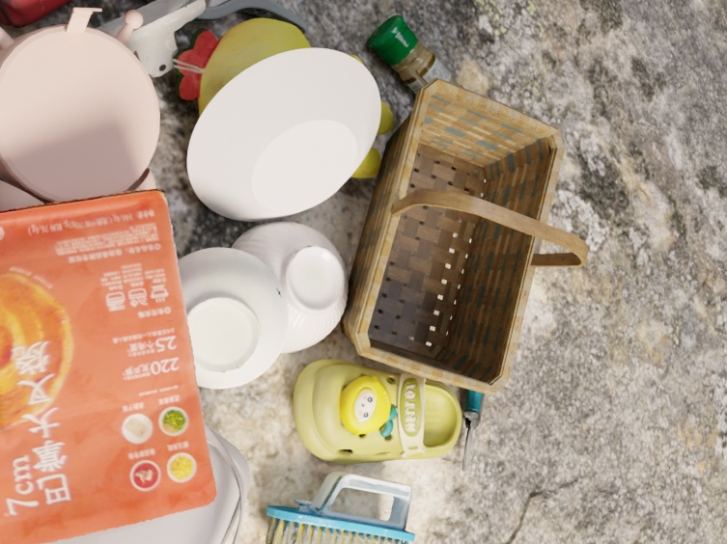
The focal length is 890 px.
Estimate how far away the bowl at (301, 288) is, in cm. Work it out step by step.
Endpoints: (262, 224), (318, 342)
True span: about 11.4 cm
Span in the image = sqrt((318 - 262)^2 + (342 - 224)^2) = 131 px
Distance from the camera = focal length * true span / span in the image = 890 * 11.4 / 131 = 77.5 cm
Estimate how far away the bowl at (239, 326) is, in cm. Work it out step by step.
Endpoints: (231, 247), (231, 388)
True span: about 11.0 cm
Span in the image = 388 - 247 = 141 px
Distance from the camera = focal length * true span / span in the image = 890 * 11.0 / 141 = 69.4 cm
